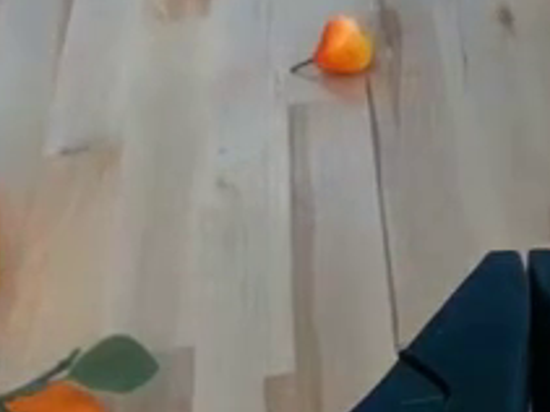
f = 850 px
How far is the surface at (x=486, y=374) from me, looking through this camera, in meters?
0.071 m

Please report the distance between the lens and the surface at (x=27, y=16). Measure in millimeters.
552 mm

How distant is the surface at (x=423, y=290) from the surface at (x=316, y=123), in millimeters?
117 mm

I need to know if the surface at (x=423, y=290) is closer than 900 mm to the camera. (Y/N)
Y

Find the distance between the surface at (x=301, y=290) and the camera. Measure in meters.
0.396 m

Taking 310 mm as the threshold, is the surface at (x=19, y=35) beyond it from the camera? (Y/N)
Y

